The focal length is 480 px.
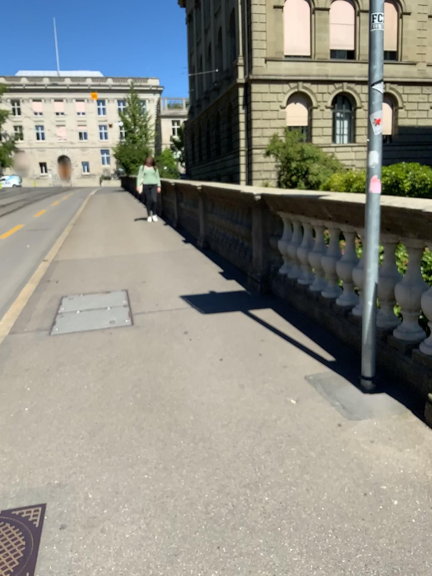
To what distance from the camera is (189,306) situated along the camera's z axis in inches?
185

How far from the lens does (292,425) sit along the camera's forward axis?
2502mm

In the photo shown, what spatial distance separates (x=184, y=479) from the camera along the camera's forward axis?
2.12 meters

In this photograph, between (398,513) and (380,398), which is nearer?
(398,513)

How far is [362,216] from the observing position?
123 inches

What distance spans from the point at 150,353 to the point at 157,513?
173 centimetres

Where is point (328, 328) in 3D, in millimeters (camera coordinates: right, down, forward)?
(872, 330, 3789)

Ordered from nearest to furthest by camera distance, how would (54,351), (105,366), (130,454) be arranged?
(130,454) → (105,366) → (54,351)

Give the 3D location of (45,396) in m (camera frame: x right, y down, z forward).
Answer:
(-1.06, 0.67, 2.98)

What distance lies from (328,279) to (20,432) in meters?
2.47

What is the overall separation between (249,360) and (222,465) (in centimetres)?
122

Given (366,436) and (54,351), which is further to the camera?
(54,351)

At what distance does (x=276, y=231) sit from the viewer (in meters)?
4.88

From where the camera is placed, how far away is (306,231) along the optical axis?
4.26m

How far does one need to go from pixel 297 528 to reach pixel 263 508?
16 centimetres

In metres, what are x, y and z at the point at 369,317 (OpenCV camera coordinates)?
(0.99, 0.20, 3.15)

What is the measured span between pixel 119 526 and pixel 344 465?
3.25 ft

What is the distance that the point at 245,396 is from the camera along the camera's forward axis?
2850 millimetres

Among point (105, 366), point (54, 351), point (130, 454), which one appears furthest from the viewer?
point (54, 351)

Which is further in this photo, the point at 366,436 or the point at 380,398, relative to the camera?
the point at 380,398

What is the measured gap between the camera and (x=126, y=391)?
299 cm

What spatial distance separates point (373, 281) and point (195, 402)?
1.37 metres

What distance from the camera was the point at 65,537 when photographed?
182 cm
